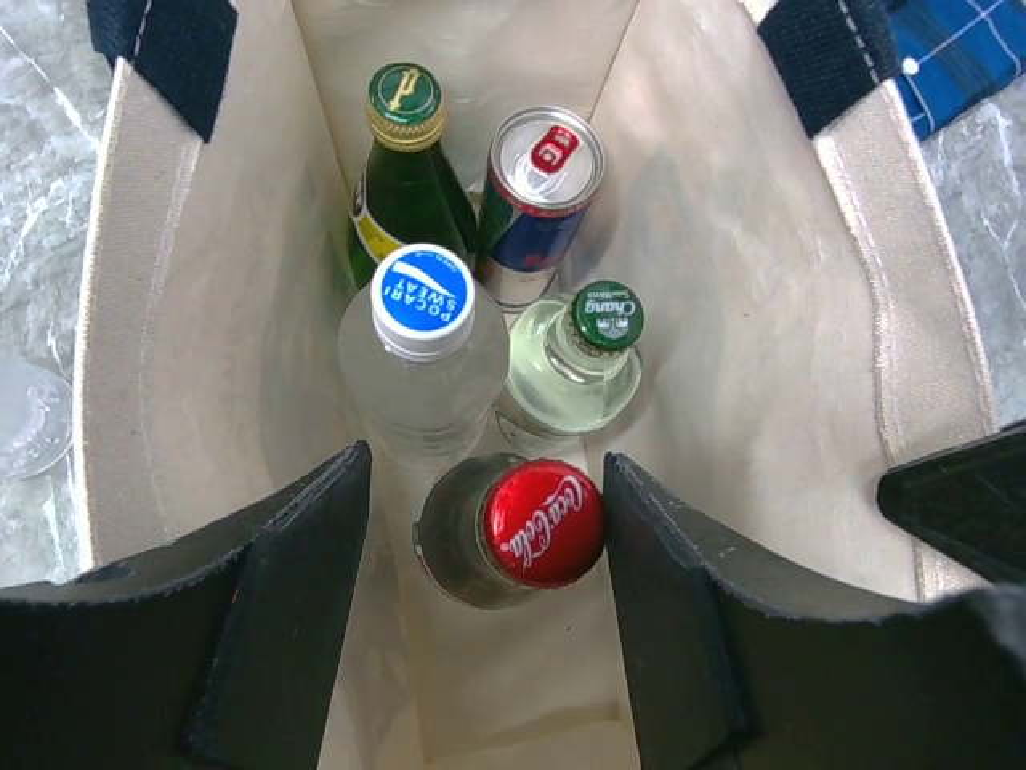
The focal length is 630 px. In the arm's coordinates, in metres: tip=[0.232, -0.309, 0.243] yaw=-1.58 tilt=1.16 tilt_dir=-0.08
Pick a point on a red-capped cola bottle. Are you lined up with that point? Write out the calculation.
Red-capped cola bottle: at (510, 528)
Going straight down, the gripper lands at: (439, 523)
Gap right in the image ≈ 0.003 m
Gap up in the image ≈ -0.016 m
Image right, in the arm's axes = (cos(yaw), sin(yaw)) = (cos(-1.58), sin(-1.58)) = (-0.009, -1.000)
Image up, in the arm's axes = (-sin(yaw), cos(yaw)) = (1.000, -0.009)
Move = gap right × image right + gap up × image up = 0.003 × (-0.009, -1.000) + (-0.016) × (1.000, -0.009) = (-0.016, -0.003) m
Target = tip + move = (0.232, -0.309) + (-0.016, -0.003) = (0.216, -0.312) m
Length of the move = √((-0.016)² + (-0.003)²) = 0.016 m
Lined up (within 0.02 m)? 0.016 < 0.02, so yes
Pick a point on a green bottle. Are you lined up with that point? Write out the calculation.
Green bottle: at (411, 199)
Going straight down, the gripper lands at: (439, 523)
Gap right in the image ≈ -0.023 m
Gap up in the image ≈ 0.122 m
Image right, in the arm's axes = (cos(yaw), sin(yaw)) = (cos(-1.58), sin(-1.58)) = (-0.009, -1.000)
Image up, in the arm's axes = (-sin(yaw), cos(yaw)) = (1.000, -0.009)
Move = gap right × image right + gap up × image up = -0.023 × (-0.009, -1.000) + 0.122 × (1.000, -0.009) = (0.122, 0.022) m
Target = tip + move = (0.232, -0.309) + (0.122, 0.022) = (0.354, -0.287) m
Length of the move = √(0.122² + 0.022²) = 0.124 m
Lined up (within 0.02 m)? 0.124 ≥ 0.02, so no
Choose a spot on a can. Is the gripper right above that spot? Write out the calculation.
Can: at (547, 159)
Going straight down, the gripper lands at: (439, 523)
Gap right in the image ≈ 0.036 m
Gap up in the image ≈ 0.150 m
Image right, in the arm's axes = (cos(yaw), sin(yaw)) = (cos(-1.58), sin(-1.58)) = (-0.009, -1.000)
Image up, in the arm's axes = (-sin(yaw), cos(yaw)) = (1.000, -0.009)
Move = gap right × image right + gap up × image up = 0.036 × (-0.009, -1.000) + 0.150 × (1.000, -0.009) = (0.150, -0.037) m
Target = tip + move = (0.232, -0.309) + (0.150, -0.037) = (0.382, -0.346) m
Length of the move = √(0.150² + (-0.037)²) = 0.154 m
Lined up (within 0.02 m)? 0.154 ≥ 0.02, so no
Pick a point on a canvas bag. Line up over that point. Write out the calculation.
Canvas bag: at (810, 348)
Going straight down, the gripper lands at: (439, 523)
Gap right in the image ≈ 0.099 m
Gap up in the image ≈ 0.040 m
Image right, in the arm's axes = (cos(yaw), sin(yaw)) = (cos(-1.58), sin(-1.58)) = (-0.009, -1.000)
Image up, in the arm's axes = (-sin(yaw), cos(yaw)) = (1.000, -0.009)
Move = gap right × image right + gap up × image up = 0.099 × (-0.009, -1.000) + 0.040 × (1.000, -0.009) = (0.039, -0.099) m
Target = tip + move = (0.232, -0.309) + (0.039, -0.099) = (0.271, -0.408) m
Length of the move = √(0.039² + (-0.099)²) = 0.106 m
Lined up already (within 0.02 m)? 0.106 ≥ 0.02, so no
